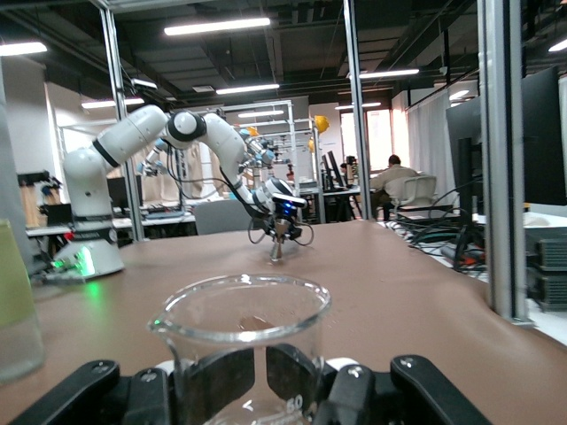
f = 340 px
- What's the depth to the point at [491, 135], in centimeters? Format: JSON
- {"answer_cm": 51.3}
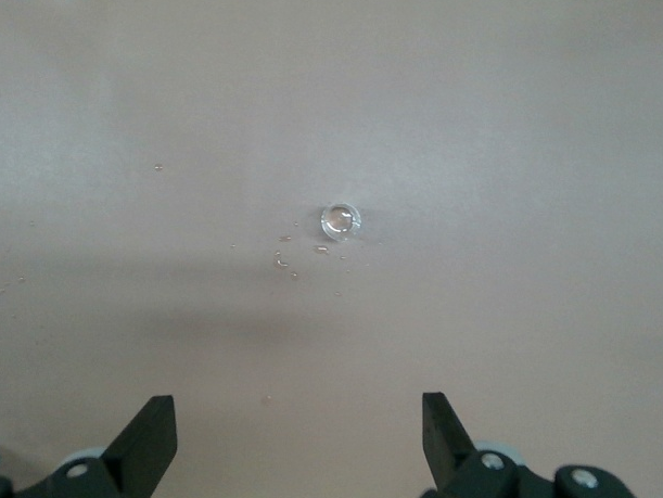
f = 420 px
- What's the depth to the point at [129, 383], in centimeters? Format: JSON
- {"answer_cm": 62.8}
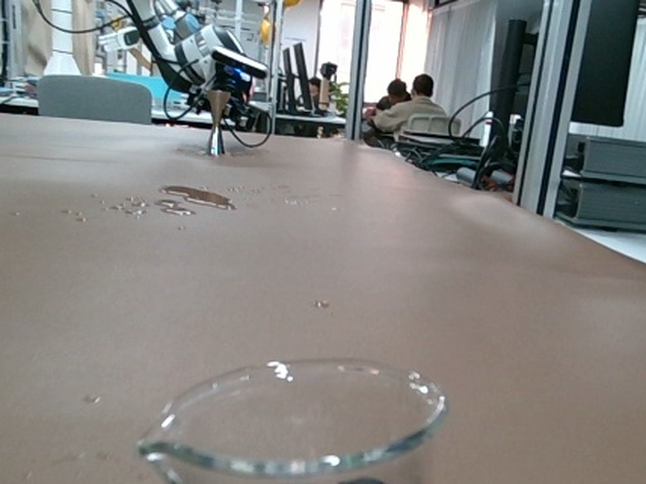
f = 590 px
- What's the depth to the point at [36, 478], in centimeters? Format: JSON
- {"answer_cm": 18.4}
